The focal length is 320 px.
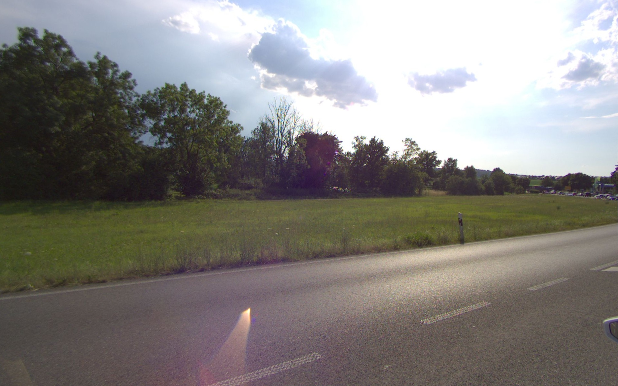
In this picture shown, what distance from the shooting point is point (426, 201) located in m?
44.4

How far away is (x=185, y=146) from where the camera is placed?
3943 centimetres

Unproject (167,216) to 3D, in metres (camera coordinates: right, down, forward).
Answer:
(-9.15, 1.31, 20.10)

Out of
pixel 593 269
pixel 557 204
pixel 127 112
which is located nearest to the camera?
pixel 593 269

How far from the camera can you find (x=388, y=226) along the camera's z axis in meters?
17.2

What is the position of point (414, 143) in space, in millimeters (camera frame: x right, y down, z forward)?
(25191, -12243, 77740)

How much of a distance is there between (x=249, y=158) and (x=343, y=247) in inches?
2131

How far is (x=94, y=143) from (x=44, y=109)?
1142 centimetres

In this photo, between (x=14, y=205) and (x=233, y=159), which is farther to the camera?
(x=233, y=159)

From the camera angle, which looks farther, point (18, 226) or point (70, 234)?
point (18, 226)

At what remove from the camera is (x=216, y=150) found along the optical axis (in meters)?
41.1

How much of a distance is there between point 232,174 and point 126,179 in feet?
74.4

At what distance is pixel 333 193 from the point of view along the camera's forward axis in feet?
180

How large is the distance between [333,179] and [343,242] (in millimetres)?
48987

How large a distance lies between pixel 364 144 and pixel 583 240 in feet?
202

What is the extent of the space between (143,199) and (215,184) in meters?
17.3

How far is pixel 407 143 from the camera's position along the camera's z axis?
3064 inches

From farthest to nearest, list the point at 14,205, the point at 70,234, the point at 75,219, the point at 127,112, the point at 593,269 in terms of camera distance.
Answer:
the point at 127,112 > the point at 14,205 > the point at 75,219 > the point at 70,234 > the point at 593,269

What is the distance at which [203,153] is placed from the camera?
4275 centimetres

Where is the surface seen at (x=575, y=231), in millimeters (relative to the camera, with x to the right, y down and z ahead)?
(12113, 1586, 14538)

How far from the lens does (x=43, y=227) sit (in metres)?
14.1

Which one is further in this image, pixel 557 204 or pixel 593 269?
pixel 557 204

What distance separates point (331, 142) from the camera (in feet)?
212
